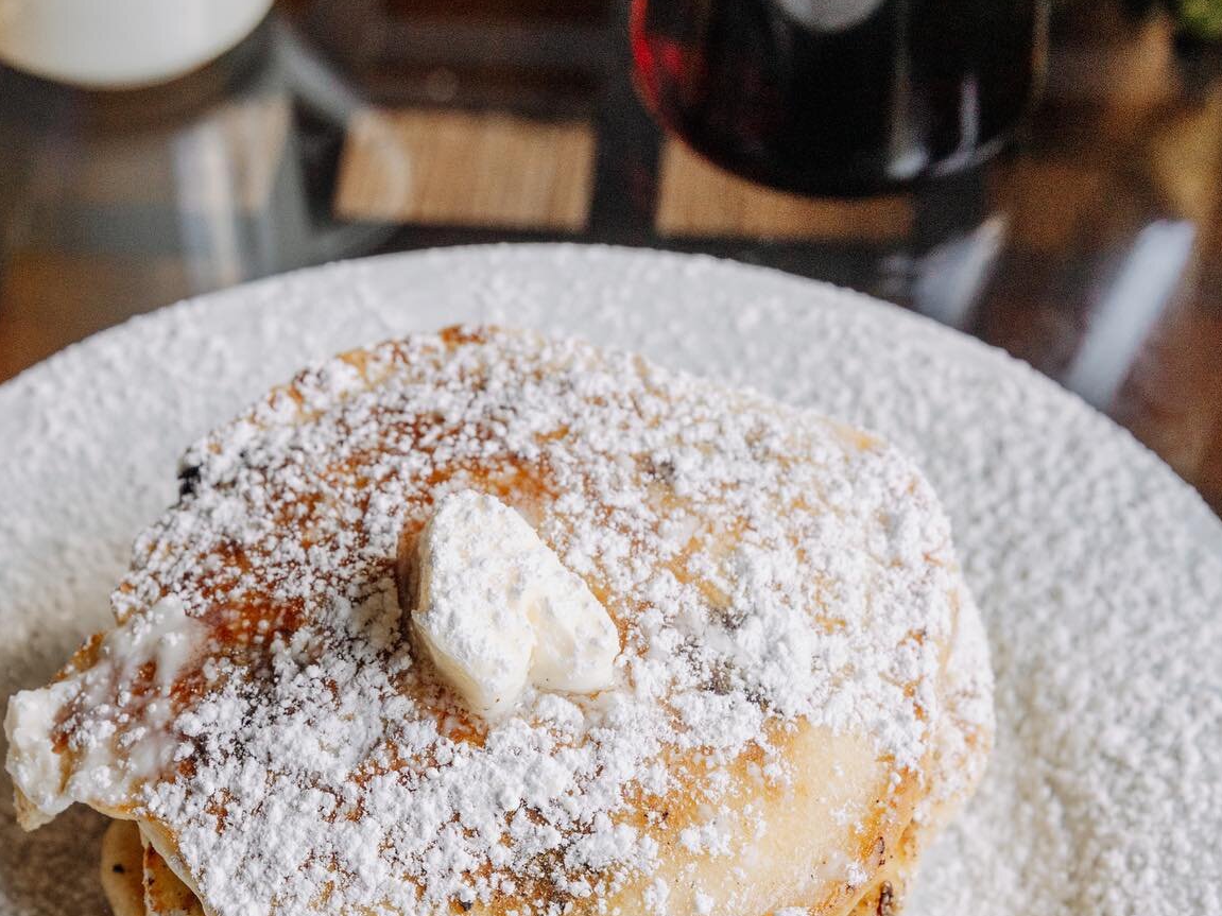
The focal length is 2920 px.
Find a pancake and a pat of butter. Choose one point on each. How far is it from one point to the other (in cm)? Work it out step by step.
Pancake: at (551, 788), depth: about 43.8 cm
Pat of butter: at (505, 610), depth: about 43.4 cm
Gap in the image plane: about 2.7 cm
Depth gap = 43.8 - 43.4 = 0.4 cm
Total distance = sqrt(gap in the image plane^2 + depth gap^2) = sqrt(2.7^2 + 0.4^2) = 2.7 cm
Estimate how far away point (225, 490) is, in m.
0.482
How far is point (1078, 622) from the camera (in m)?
0.524
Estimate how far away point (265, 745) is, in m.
0.447
